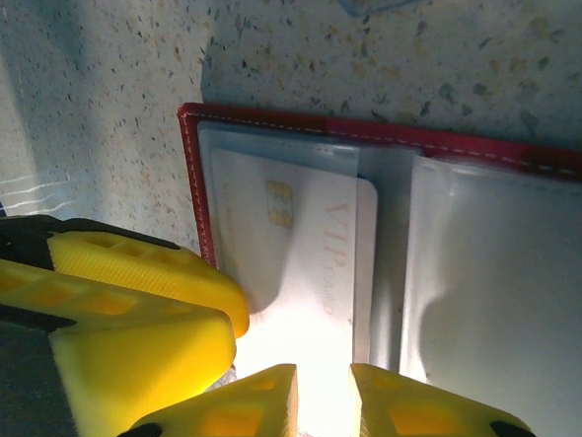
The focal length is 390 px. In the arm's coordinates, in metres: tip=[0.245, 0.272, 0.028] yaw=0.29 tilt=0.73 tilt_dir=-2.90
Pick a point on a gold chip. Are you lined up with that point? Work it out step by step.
Gold chip: at (279, 203)
Going straight down, the gripper lands at: (346, 362)
Gap right in the image: about -0.021 m
Gap up in the image: about 0.040 m
Image right, in the arm's axes = (cos(yaw), sin(yaw)) = (cos(0.29), sin(0.29)) = (0.958, 0.286)
Image up, in the arm's axes = (-sin(yaw), cos(yaw)) = (-0.286, 0.958)
Move = gap right * image right + gap up * image up = -0.021 * (0.958, 0.286) + 0.040 * (-0.286, 0.958) = (-0.032, 0.032) m
New position = tip + move = (0.245, 0.272) + (-0.032, 0.032) = (0.213, 0.304) m
Length of the move = sqrt((-0.032)^2 + 0.032^2) = 0.045 m
Lined up (within 0.02 m)? 0.045 >= 0.02, so no
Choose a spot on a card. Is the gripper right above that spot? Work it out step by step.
Card: at (296, 246)
Going straight down, the gripper lands at: (346, 362)
Gap right in the image: about -0.015 m
Gap up in the image: about 0.029 m
Image right, in the arm's axes = (cos(yaw), sin(yaw)) = (cos(0.29), sin(0.29)) = (0.958, 0.286)
Image up, in the arm's axes = (-sin(yaw), cos(yaw)) = (-0.286, 0.958)
Move = gap right * image right + gap up * image up = -0.015 * (0.958, 0.286) + 0.029 * (-0.286, 0.958) = (-0.023, 0.023) m
New position = tip + move = (0.245, 0.272) + (-0.023, 0.023) = (0.222, 0.295) m
Length of the move = sqrt((-0.023)^2 + 0.023^2) = 0.033 m
Lined up (within 0.02 m)? 0.033 >= 0.02, so no
